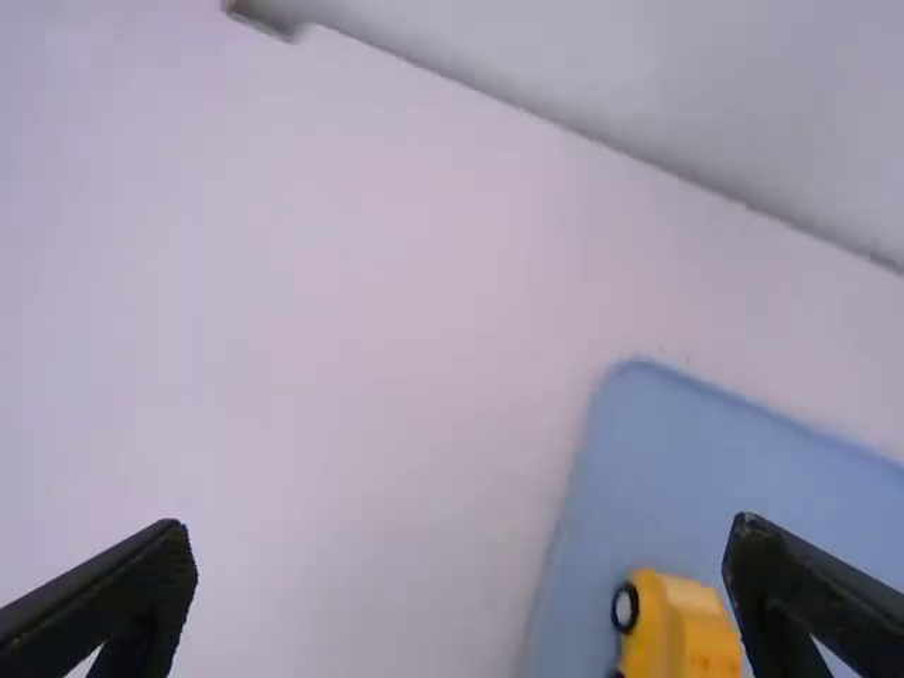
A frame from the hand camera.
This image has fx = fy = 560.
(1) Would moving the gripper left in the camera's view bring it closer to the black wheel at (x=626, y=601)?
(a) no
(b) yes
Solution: a
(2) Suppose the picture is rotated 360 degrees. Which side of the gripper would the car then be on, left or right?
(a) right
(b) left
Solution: a
